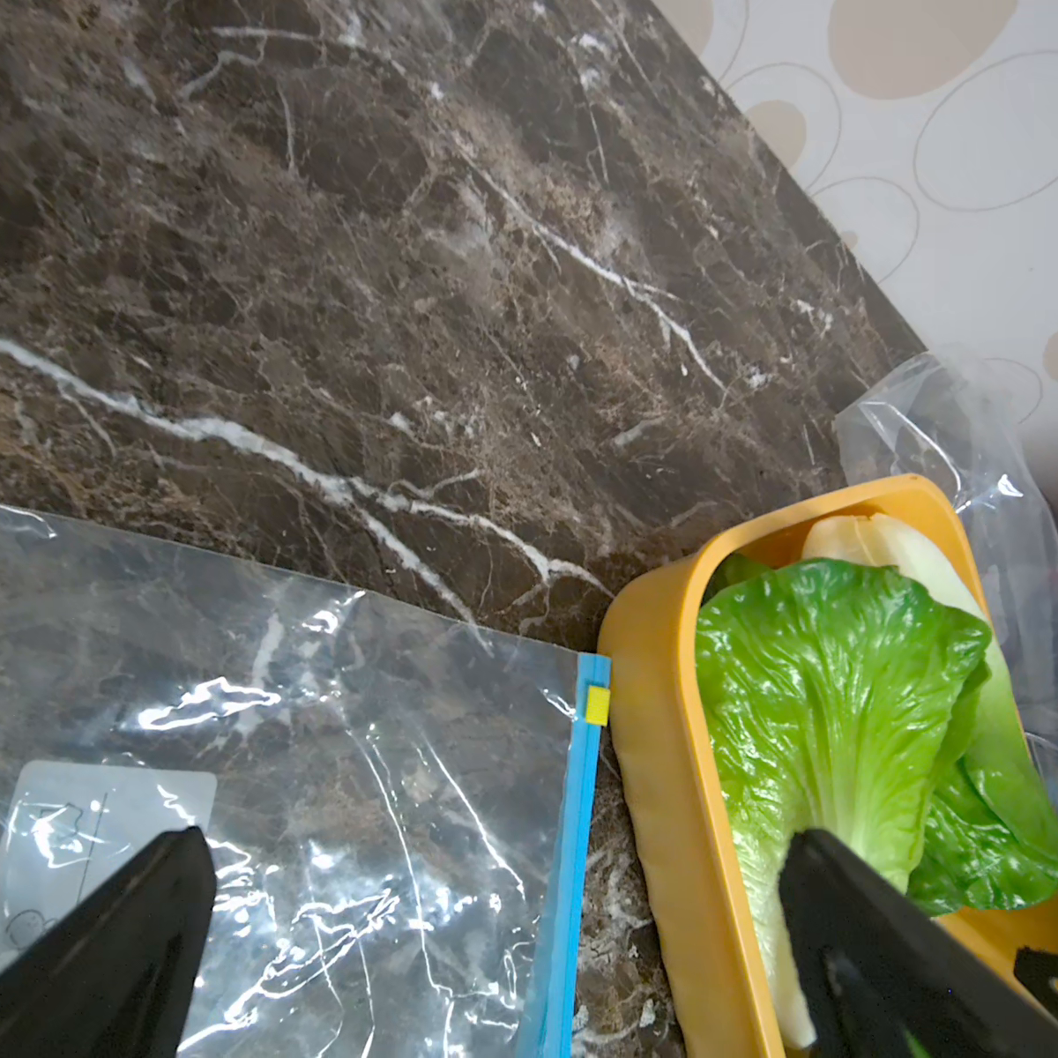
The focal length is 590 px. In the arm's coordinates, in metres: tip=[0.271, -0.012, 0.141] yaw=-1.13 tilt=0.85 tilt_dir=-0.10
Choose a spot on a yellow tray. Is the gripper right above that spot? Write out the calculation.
Yellow tray: pixel (659, 736)
Where the gripper would land: (297, 762)
Offset right in the image ≈ 0.126 m
Offset up in the image ≈ 0.006 m
Image right, in the arm's axes = (cos(yaw), sin(yaw)) = (cos(-1.13), sin(-1.13)) = (0.427, -0.904)
Image up, in the arm's axes = (-sin(yaw), cos(yaw)) = (0.904, 0.427)
Move = offset right * image right + offset up * image up = 0.126 * (0.427, -0.904) + 0.006 * (0.904, 0.427) = (0.059, -0.111) m
New position = tip + move = (0.271, -0.012) + (0.059, -0.111) = (0.330, -0.123) m
Length of the move = sqrt(0.059^2 + (-0.111)^2) = 0.126 m
Lined up (within 0.02 m)? 0.126 >= 0.02, so no
